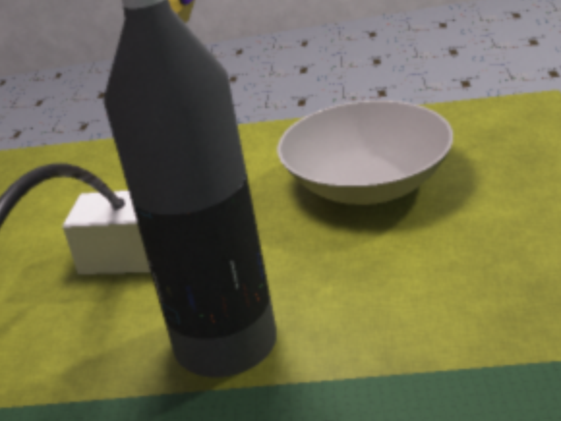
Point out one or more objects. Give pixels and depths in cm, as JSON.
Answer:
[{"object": "bottle", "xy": [188, 186], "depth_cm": 51.5}, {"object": "bowl", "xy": [366, 149], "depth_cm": 85.2}]

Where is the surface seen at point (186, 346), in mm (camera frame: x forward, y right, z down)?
(603, -73, 105)

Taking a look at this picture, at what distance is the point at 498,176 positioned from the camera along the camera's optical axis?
2.598ft

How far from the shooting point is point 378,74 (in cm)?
253.9

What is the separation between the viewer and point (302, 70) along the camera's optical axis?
8.708ft

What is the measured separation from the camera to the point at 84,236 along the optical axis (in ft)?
2.347

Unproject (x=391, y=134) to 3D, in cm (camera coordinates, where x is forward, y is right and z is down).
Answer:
(84.8, 11.9, -8.3)

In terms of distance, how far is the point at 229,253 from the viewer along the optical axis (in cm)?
55.5

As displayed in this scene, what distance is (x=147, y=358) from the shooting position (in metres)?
0.639

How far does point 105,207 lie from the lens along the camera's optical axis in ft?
2.381

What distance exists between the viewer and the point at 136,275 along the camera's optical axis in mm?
734
